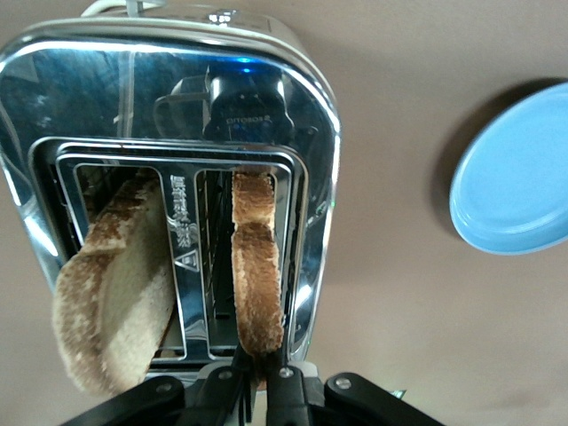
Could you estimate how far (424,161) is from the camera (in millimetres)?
361

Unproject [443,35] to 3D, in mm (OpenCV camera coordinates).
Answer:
(135, -157, 295)

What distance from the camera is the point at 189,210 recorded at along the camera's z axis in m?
0.165

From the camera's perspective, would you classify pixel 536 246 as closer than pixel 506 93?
No

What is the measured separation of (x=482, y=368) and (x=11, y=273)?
2.347 feet

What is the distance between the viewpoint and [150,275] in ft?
0.635

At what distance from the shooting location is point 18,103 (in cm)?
13.2

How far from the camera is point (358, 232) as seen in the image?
40.6 cm

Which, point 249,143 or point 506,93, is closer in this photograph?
point 249,143

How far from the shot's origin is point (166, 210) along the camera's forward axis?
0.164 meters

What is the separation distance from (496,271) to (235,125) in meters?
0.453

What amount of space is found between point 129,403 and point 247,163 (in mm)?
98

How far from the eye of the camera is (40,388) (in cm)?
53.5

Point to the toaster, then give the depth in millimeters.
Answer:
(169, 54), 126 millimeters

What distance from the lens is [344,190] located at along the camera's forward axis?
0.373 m

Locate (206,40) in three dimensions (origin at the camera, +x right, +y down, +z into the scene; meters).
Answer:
(-0.030, -0.066, 0.128)

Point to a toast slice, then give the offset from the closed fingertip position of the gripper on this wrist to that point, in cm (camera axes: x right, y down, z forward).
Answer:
[256, 275], offset (-0.1, -4.0, -3.6)

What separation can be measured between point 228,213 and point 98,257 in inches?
2.68

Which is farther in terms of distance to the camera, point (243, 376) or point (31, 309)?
point (31, 309)
